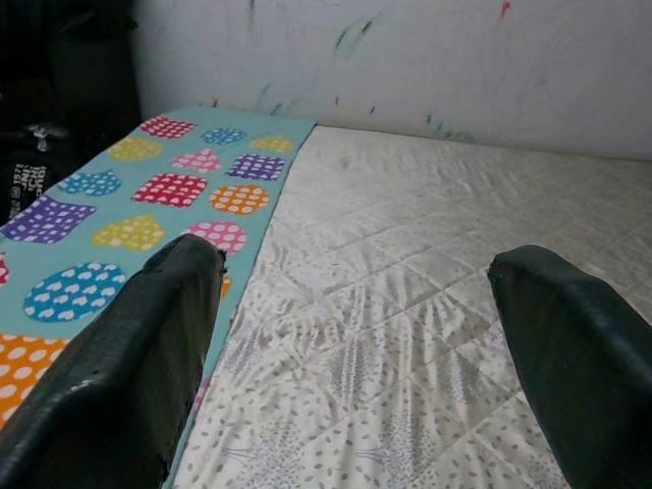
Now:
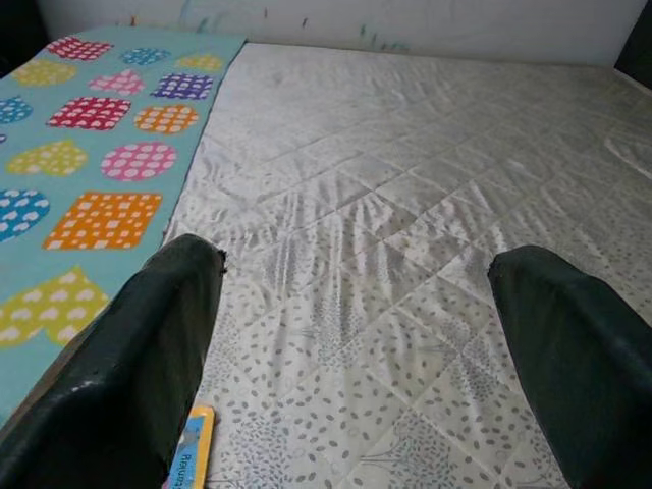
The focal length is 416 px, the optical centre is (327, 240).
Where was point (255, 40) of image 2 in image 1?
[324, 123]
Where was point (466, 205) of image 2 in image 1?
hidden
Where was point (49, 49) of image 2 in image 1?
[142, 127]
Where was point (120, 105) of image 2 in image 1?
[198, 183]
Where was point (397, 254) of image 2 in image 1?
[471, 367]
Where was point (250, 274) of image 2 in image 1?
[315, 377]
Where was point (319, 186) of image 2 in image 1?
[386, 282]
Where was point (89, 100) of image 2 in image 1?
[170, 176]
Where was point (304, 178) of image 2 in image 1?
[371, 271]
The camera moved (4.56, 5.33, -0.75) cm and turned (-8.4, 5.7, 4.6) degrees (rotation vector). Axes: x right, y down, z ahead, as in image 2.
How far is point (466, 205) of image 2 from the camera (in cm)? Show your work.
Same point in image 1: hidden, so can't triangulate
Depth ≈ 71.8 cm
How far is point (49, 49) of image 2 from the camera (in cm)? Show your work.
Same point in image 1: (142, 127)
Lens distortion: small
Without the rotation = (142, 127) rotated by (8.4, -5.7, -4.6) degrees = (66, 69)
Parallax in y = 69 - 49 = 20 px
Pixels from centre = 69 - 240 = -171 px
Depth = (focal length × move down - pixels from centre × move ahead) / parallax = (416 × 5.33 - (-171) × (-0.75)) / 20 = (2217.28 - 128.25) / 20 = 2089.03 / 20 = 104.5 cm
